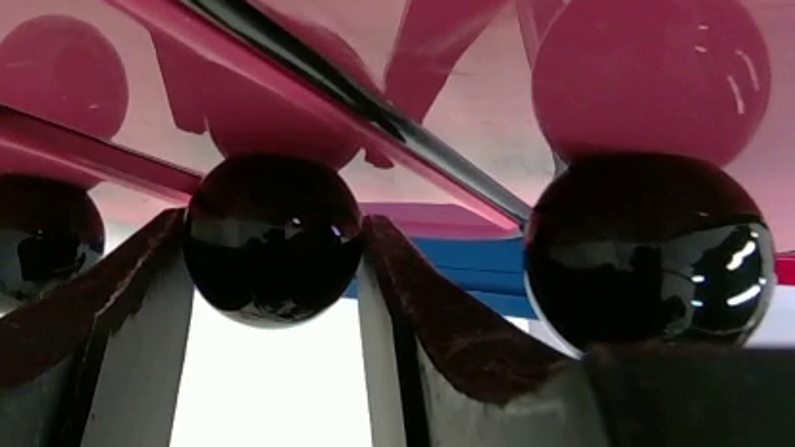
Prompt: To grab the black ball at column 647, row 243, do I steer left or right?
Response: right

